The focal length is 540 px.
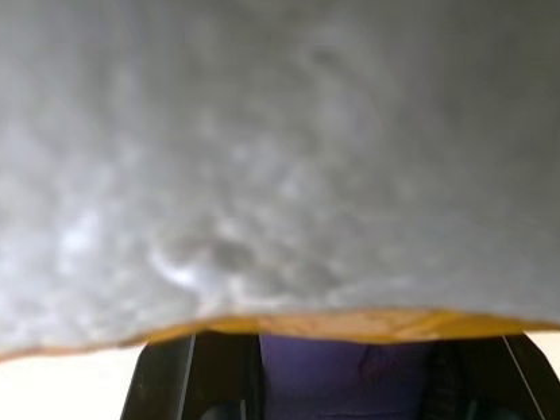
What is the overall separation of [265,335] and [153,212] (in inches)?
1.00

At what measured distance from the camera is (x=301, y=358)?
0.07 metres

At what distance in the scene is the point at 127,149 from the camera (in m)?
0.04

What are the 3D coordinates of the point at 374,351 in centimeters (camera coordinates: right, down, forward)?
(1.2, 1.8, 6.9)

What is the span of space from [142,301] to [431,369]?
3.9 centimetres

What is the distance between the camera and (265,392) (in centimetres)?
6.9

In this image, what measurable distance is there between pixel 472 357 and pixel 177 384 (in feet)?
0.12

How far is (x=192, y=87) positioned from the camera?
0.135ft

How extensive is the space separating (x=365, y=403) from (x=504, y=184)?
4.0 cm

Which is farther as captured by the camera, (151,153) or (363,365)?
(363,365)

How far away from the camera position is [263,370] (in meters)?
0.07

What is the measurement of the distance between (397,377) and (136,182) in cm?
4.6

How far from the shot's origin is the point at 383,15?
0.04m

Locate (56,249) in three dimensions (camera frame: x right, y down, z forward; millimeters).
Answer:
(-20, 3, 47)

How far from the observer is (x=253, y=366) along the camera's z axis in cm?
6.4

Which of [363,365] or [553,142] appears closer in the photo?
[553,142]

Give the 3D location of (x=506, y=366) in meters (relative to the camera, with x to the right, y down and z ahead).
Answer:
(0.027, 0.019, 0.064)

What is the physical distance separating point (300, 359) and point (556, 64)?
0.04 m

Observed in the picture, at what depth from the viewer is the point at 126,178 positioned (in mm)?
44

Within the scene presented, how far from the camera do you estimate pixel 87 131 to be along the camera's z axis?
4.2 centimetres
